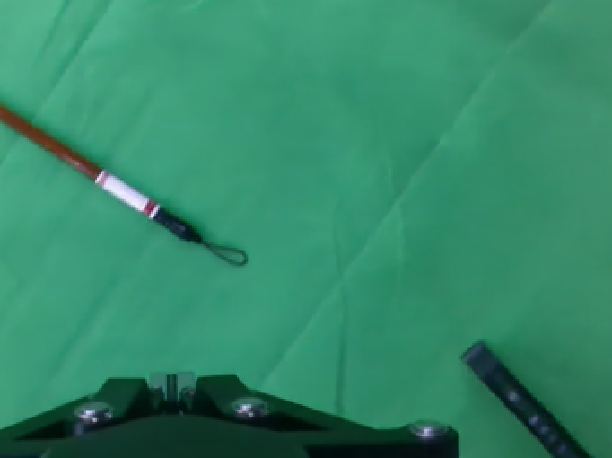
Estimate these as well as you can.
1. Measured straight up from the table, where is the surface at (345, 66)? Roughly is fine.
0 centimetres
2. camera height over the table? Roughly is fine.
42 centimetres
